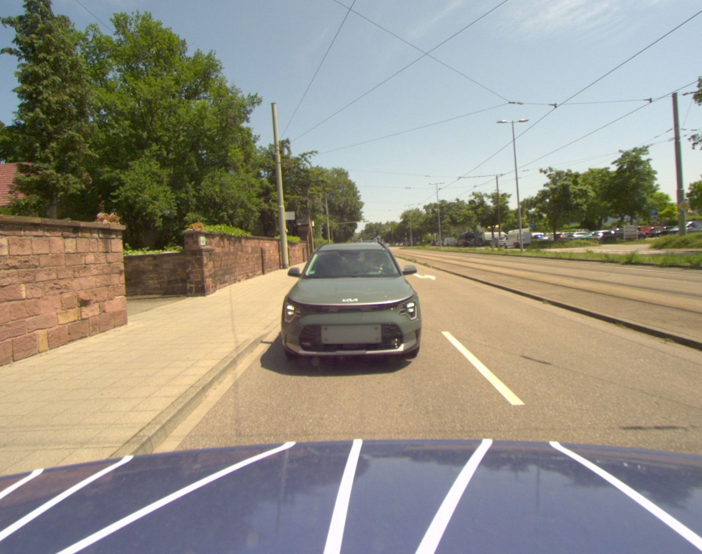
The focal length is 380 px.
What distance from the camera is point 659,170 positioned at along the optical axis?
36.0 meters

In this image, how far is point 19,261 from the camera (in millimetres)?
5358

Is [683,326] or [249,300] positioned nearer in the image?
[683,326]

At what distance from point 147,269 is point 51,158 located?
569cm

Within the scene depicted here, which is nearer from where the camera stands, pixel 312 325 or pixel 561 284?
pixel 312 325

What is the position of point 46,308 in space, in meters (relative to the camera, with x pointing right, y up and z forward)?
(-4.52, -0.45, 5.84)

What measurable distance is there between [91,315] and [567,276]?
1438 cm

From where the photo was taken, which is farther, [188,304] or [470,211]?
[470,211]

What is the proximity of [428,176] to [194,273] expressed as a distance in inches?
661

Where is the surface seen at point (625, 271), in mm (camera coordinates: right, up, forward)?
(10458, 227, 14343)

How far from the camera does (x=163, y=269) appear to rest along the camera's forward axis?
12.4m

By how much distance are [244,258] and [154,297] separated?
16.1 ft

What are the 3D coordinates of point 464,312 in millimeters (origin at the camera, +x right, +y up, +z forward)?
(2648, -795, 8898)

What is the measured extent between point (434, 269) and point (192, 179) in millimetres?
20365

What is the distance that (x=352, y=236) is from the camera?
7837 cm

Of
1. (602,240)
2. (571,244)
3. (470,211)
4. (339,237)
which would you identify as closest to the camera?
(571,244)

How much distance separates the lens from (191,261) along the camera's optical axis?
39.5 feet

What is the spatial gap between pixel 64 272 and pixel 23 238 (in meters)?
0.86

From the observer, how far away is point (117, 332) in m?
7.46

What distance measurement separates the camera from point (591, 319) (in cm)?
728

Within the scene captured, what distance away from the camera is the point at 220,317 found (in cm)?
927

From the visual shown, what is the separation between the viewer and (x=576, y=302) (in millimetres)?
9035

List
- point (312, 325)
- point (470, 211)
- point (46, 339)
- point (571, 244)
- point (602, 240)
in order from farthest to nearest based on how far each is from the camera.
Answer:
point (470, 211) → point (602, 240) → point (571, 244) → point (46, 339) → point (312, 325)
